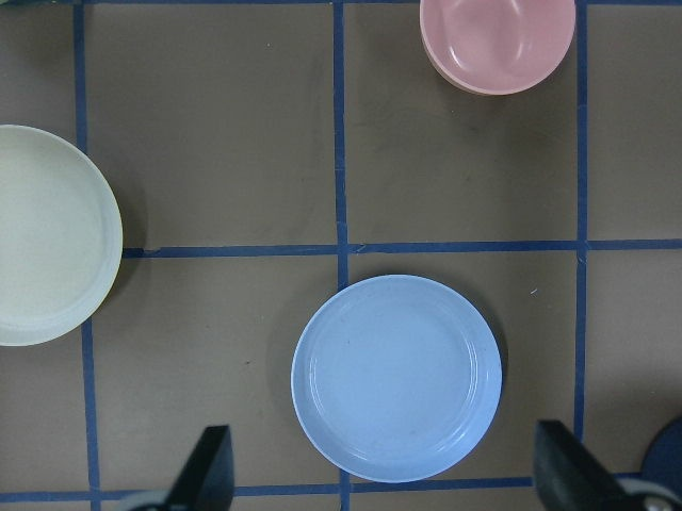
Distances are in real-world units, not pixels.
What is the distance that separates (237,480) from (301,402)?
10.7 cm

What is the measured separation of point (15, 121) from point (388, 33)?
1.198ft

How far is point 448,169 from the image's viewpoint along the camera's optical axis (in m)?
0.485

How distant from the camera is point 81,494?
48.8cm

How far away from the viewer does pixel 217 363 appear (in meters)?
0.487

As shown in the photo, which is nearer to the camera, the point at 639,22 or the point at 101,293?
the point at 101,293

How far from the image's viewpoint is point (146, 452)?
0.488m

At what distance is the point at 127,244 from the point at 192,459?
0.397m

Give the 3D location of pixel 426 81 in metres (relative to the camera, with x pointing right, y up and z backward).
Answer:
(0.081, 0.169, -0.480)

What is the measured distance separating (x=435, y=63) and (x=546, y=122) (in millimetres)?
131

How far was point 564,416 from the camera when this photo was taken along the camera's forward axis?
0.501 m

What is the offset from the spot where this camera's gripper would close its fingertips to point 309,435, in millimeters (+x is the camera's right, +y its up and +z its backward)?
(-44, -114, -310)

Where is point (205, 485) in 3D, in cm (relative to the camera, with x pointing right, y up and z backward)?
(-3.2, -5.4, -11.6)

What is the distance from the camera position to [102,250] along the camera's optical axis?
0.467 metres

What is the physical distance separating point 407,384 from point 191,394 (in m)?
0.213

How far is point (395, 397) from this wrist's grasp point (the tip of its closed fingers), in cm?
34.3

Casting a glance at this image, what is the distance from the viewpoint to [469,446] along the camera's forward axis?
1.581ft

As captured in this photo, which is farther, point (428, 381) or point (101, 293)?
point (428, 381)

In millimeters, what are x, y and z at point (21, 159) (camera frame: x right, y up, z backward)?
(-297, 89, -457)

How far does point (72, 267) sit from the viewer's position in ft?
1.539

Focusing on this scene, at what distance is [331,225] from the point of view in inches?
19.05

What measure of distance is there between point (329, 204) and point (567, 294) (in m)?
0.253

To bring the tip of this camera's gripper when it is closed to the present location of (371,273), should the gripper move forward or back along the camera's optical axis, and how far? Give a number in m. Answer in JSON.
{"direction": "forward", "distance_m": 0.328}

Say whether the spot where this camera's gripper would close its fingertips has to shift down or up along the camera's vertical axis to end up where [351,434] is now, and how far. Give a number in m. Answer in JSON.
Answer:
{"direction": "down", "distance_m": 0.120}

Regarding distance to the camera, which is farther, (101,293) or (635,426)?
(635,426)
